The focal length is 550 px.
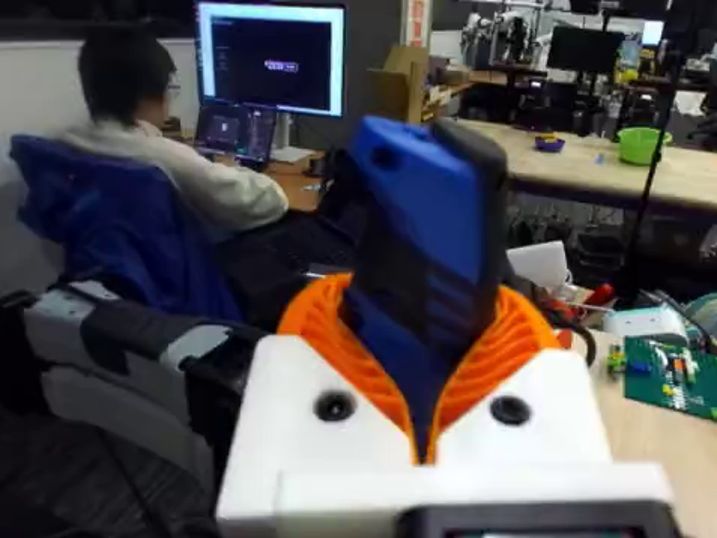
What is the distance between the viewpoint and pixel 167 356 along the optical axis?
41.0 cm

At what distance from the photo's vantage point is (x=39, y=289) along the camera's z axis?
2.322 m

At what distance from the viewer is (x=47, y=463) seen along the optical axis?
173.6 centimetres

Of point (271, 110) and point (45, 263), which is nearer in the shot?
point (271, 110)

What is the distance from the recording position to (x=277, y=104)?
1919mm

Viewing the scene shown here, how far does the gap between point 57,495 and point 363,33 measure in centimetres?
236.9

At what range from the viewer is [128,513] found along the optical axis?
1.584m

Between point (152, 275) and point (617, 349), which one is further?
point (152, 275)

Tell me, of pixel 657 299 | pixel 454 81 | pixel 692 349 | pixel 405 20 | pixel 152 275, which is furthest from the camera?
pixel 454 81

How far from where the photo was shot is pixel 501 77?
3938 mm

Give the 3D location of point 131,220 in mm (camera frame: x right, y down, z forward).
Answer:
(-530, -115, 1338)

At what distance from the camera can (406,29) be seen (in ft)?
9.985

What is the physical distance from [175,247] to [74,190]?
263mm

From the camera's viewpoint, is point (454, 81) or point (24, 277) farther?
point (454, 81)

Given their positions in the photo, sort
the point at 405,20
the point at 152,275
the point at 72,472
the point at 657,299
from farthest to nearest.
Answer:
the point at 405,20
the point at 72,472
the point at 152,275
the point at 657,299

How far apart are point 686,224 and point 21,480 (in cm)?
268.9

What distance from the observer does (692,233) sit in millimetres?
2396

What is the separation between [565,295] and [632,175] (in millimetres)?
1299

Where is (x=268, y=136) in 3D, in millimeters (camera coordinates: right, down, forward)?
(-304, -454, 1899)

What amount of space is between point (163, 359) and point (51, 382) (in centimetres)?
14.9

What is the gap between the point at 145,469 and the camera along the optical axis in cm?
169.5

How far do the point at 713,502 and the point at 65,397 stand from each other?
0.638m

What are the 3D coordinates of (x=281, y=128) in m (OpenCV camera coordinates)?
(-0.284, -0.526, 2.078)
